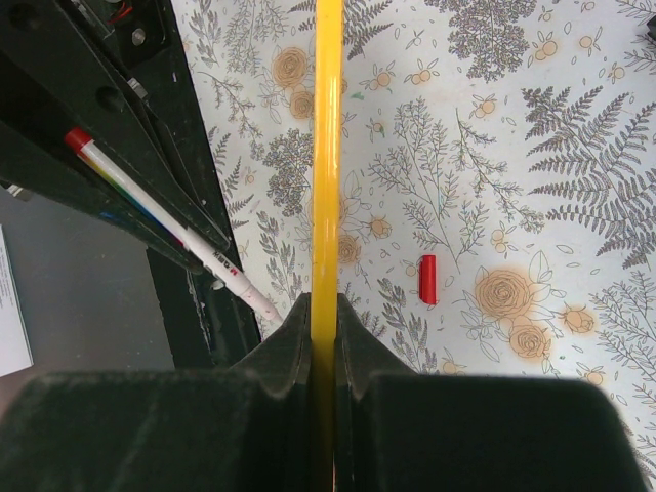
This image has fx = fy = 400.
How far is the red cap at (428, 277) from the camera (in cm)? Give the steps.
Actual size ≈ 4.1 cm
Edge pixels: (428, 255), (428, 303)
Apparent size = 303 - 255 = 48 px
Distance from the camera = focal length · actual size / apparent size = 400 · 4.1 / 48 = 34.2 cm
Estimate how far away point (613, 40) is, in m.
0.294
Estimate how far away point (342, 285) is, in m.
0.377
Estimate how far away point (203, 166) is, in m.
0.437
